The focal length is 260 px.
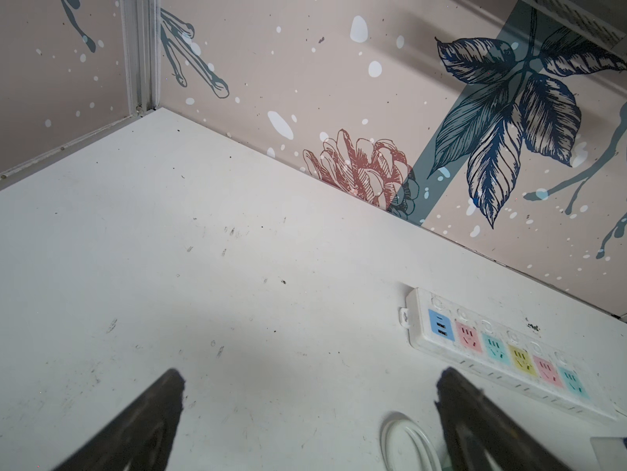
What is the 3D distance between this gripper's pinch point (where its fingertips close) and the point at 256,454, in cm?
17.8

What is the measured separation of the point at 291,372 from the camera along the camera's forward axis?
273 millimetres

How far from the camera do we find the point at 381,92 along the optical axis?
473 mm

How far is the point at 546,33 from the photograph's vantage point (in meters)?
0.396

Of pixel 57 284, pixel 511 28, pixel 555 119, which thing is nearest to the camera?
pixel 57 284

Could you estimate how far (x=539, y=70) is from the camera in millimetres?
423

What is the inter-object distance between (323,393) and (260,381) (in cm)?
6.6

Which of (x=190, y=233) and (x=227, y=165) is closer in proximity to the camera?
(x=190, y=233)

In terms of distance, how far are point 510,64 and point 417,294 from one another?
0.377 meters

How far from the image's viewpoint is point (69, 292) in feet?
0.799

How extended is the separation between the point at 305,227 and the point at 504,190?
1.396 ft

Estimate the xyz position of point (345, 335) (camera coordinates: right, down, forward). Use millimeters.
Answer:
(39, 114, 325)

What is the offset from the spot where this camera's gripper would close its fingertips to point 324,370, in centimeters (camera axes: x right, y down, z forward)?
(1.4, 8.6, 19.2)

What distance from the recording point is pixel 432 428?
290 millimetres

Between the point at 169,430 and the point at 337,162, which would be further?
the point at 337,162

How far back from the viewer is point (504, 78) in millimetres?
436

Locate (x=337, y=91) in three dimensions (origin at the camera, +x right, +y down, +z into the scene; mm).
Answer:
(44, -247, 482)

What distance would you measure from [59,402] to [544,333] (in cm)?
66.8

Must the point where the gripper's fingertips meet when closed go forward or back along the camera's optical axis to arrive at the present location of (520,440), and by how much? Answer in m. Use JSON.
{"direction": "back", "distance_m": 0.030}

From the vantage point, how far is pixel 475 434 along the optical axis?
0.251 ft

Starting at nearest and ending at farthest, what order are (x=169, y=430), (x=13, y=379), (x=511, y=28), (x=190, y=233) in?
(x=169, y=430) → (x=13, y=379) → (x=190, y=233) → (x=511, y=28)

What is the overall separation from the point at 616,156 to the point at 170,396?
2.373 ft

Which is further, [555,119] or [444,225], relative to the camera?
[444,225]

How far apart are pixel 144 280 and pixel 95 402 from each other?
0.347 feet

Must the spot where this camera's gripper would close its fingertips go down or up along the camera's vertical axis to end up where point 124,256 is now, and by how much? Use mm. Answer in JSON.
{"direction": "up", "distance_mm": 27}

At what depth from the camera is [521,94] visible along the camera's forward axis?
44.5 centimetres

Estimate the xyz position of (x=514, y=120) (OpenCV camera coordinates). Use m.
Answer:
(0.355, -0.189, 0.469)
